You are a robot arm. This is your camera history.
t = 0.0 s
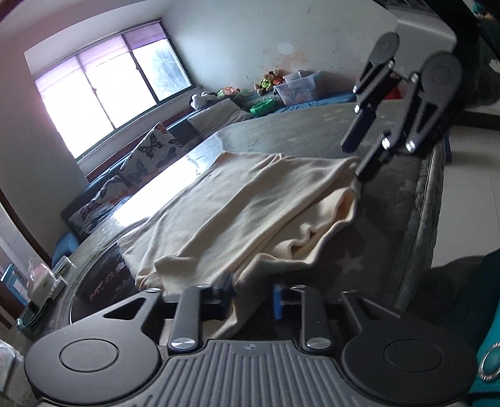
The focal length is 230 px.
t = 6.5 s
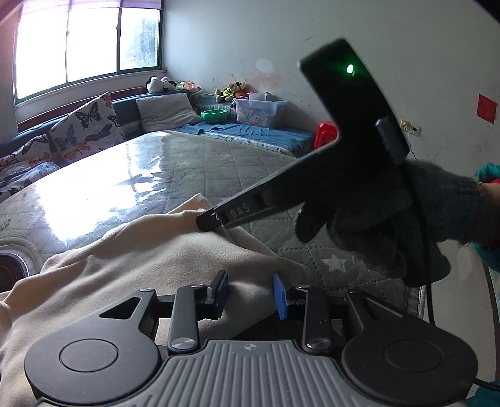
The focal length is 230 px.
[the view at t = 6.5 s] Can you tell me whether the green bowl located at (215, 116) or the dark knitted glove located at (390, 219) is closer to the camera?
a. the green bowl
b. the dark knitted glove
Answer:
b
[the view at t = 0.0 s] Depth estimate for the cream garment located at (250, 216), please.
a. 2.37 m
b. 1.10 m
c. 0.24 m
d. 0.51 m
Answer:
c
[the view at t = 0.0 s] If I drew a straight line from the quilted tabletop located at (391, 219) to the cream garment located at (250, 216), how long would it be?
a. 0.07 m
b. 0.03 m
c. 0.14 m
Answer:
c
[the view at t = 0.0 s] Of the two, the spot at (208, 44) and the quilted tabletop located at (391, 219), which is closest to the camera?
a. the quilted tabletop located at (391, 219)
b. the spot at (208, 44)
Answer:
a
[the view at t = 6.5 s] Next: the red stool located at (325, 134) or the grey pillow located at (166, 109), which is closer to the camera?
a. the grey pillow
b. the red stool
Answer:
b
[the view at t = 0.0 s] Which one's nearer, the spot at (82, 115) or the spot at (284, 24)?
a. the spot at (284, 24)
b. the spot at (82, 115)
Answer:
a
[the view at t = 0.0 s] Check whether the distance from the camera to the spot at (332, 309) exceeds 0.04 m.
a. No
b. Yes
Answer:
b
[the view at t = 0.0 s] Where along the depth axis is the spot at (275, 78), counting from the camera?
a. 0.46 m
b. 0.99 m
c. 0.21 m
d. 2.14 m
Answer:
d
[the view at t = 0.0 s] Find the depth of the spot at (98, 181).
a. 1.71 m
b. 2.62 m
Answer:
a
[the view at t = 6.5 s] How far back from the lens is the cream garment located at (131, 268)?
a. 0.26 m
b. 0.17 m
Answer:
b
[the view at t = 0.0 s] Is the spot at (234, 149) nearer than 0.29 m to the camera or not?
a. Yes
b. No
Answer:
b
